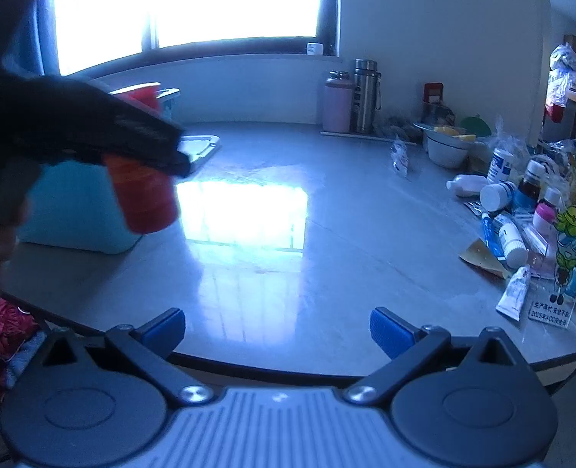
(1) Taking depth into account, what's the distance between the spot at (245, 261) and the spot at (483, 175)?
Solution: 561 mm.
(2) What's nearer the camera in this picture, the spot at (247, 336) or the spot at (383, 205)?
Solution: The spot at (247, 336).
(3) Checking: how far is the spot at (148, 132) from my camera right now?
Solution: 112 mm.
